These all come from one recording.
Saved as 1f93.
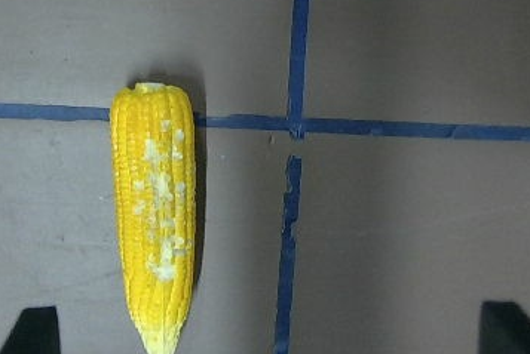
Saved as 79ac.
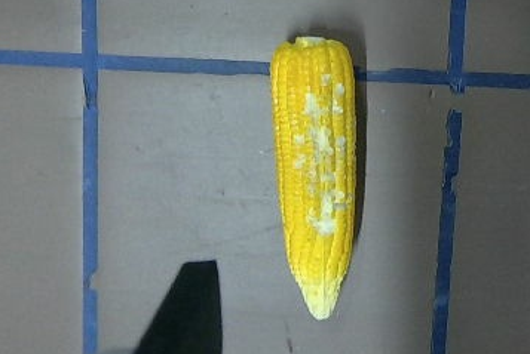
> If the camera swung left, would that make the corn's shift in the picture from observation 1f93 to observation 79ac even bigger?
yes
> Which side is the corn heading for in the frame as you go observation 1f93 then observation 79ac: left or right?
right
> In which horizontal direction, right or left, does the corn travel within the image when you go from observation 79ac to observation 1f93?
left
